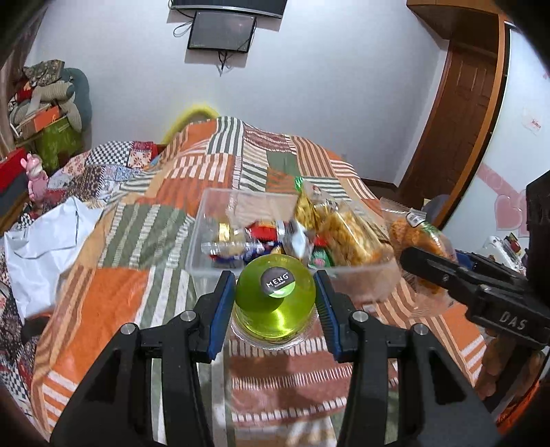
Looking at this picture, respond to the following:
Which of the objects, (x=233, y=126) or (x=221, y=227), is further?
(x=233, y=126)

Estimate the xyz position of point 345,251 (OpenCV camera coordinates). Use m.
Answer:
(0.079, 0.034, 0.228)

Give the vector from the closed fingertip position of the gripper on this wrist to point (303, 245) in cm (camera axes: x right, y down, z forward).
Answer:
(2.6, -1.4, 6.0)

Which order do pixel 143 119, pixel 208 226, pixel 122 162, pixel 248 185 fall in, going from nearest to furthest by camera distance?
pixel 208 226 < pixel 248 185 < pixel 122 162 < pixel 143 119

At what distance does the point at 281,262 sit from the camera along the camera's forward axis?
10.6 cm

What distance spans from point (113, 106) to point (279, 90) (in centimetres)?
122.2

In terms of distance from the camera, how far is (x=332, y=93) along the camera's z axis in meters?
1.388

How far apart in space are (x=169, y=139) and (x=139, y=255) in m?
1.388

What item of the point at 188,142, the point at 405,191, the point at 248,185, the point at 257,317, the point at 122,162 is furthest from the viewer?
the point at 405,191

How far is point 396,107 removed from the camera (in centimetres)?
154.9

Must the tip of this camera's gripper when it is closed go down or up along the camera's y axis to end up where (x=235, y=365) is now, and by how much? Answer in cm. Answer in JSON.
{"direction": "down", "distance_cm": 10.2}

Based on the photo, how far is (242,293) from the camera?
0.346 feet

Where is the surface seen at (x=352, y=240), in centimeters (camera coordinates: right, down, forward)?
(8.4, 2.0, 22.0)

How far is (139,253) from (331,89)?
167.0cm

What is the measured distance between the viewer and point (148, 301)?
7.85 inches

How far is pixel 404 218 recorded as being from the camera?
5.31 inches

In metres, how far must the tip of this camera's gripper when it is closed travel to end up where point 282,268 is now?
0.032

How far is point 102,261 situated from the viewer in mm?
228

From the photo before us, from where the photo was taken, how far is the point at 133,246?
0.248 m

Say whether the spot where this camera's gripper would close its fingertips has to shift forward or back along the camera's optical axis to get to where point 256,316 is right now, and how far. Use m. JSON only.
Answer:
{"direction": "back", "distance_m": 0.030}

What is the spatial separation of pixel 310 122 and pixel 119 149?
135.2 cm

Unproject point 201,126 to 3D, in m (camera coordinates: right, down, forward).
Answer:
(-0.270, -0.353, 0.688)

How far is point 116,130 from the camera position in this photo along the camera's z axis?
111.3cm

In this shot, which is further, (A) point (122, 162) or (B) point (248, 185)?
(A) point (122, 162)

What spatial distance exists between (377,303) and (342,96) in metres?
1.658

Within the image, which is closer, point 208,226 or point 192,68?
point 208,226

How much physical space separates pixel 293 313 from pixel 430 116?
2448 mm
